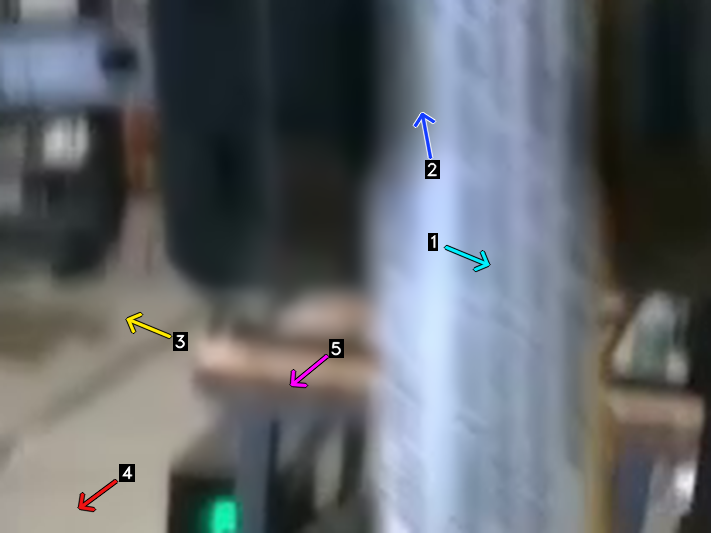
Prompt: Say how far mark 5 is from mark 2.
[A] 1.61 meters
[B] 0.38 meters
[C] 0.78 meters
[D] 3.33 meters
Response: A

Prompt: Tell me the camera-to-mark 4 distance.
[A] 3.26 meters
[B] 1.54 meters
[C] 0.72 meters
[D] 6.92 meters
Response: A

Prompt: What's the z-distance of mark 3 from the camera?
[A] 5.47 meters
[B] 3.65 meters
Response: A

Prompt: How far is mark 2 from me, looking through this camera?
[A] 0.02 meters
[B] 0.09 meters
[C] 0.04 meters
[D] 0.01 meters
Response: B

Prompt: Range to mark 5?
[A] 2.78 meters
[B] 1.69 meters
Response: B

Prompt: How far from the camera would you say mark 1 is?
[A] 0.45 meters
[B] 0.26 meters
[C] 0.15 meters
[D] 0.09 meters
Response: D

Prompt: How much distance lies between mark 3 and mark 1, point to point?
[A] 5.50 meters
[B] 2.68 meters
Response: A

